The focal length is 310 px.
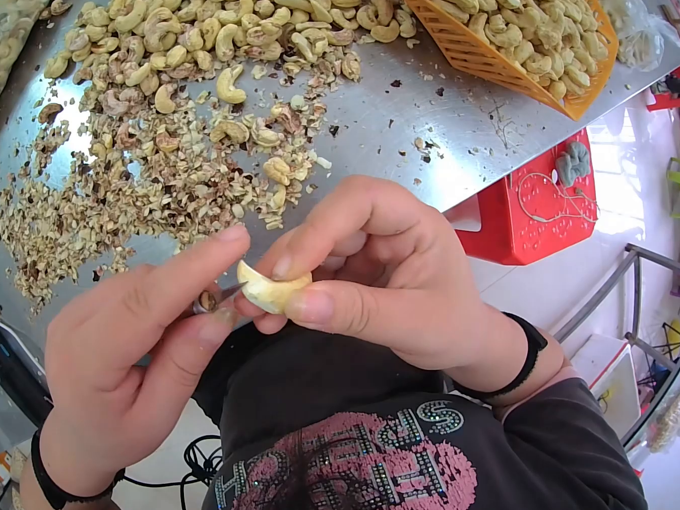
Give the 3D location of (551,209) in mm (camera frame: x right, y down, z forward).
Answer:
(391, -87, 471)

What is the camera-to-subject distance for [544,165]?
0.445 m

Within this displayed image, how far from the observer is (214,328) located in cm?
9.9

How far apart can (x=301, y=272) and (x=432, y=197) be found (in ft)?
0.484

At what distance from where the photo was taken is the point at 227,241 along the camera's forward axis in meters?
0.094

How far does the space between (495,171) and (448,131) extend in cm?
5.1

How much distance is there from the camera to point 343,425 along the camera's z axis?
0.696 feet

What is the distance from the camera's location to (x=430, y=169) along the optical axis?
8.30 inches

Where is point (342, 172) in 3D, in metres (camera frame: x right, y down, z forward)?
(0.003, -0.055, 0.203)

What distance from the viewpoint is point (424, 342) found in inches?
4.43

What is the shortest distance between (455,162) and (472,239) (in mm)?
399

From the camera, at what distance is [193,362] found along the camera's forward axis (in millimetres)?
97

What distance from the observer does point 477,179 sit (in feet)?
0.714

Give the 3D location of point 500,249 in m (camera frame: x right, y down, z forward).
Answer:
(0.291, -0.013, 0.509)

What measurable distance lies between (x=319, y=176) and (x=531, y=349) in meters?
0.202

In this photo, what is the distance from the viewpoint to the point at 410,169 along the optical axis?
209 mm
